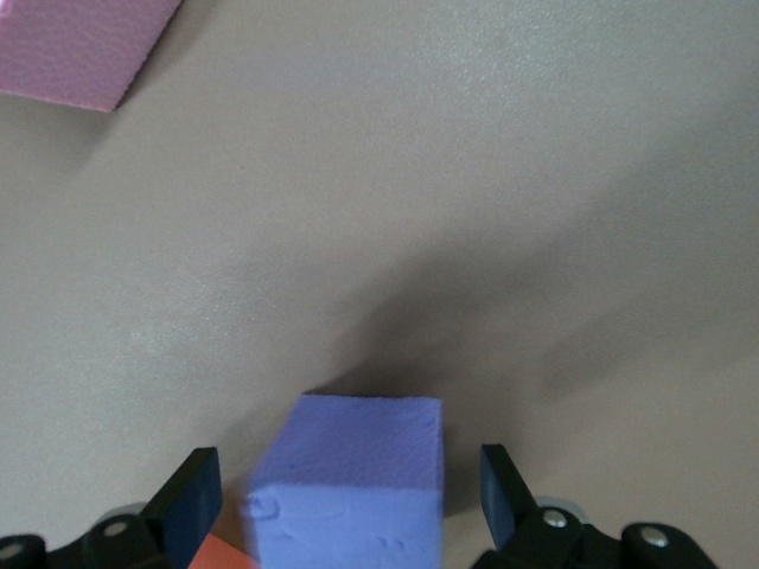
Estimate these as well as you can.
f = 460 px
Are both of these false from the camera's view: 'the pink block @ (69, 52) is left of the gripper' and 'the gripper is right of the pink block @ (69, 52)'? no
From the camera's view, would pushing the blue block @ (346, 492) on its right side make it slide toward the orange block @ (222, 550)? yes
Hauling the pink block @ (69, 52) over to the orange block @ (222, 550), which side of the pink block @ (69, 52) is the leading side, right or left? right
